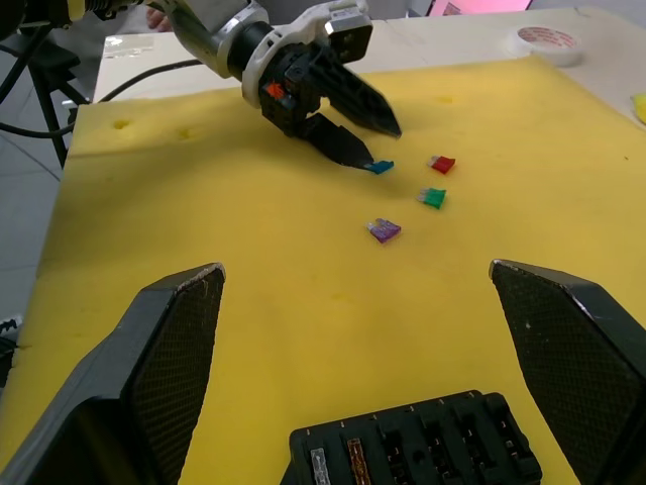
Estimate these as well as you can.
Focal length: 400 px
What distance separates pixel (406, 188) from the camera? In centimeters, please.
Approximately 30.8 centimeters
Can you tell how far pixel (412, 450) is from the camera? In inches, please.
Approximately 6.1 inches
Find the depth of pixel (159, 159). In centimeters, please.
Approximately 31.5 centimeters
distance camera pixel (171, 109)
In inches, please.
Approximately 14.4 inches
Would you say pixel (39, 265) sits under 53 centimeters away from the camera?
Yep
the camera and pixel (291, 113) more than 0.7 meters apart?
Nope
